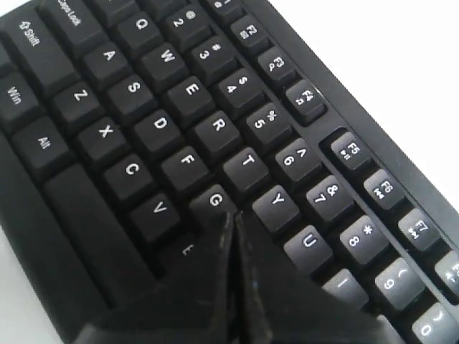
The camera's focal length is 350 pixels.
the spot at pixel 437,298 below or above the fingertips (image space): below
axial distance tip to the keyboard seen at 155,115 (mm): 39
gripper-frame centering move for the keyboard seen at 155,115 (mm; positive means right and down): -31, -40
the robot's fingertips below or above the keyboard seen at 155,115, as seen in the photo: below
